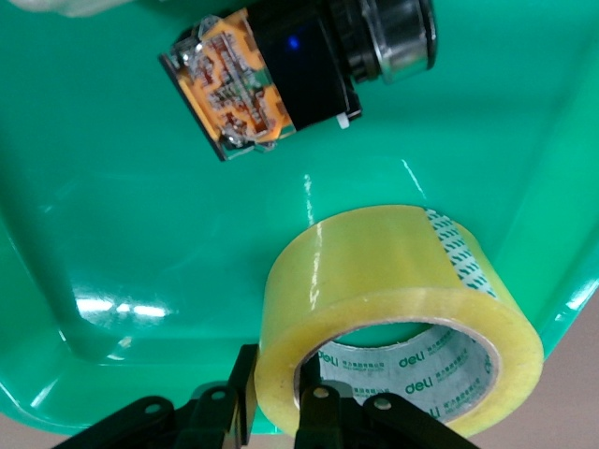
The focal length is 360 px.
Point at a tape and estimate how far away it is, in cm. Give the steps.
Position in the image: (367, 267)
Opposite edges: (263, 318), (528, 321)
Size in pixels = √((528 - 263)² + (321 - 318)²) = 265 px
Real size ≈ 9.2 cm
Depth = focal length × real size / size in pixels = 360 × 9.2 / 265 = 12.5 cm
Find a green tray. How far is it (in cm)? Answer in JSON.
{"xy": [140, 243], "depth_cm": 15.5}
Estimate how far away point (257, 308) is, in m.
0.18
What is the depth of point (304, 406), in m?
0.11
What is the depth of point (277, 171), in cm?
13.7
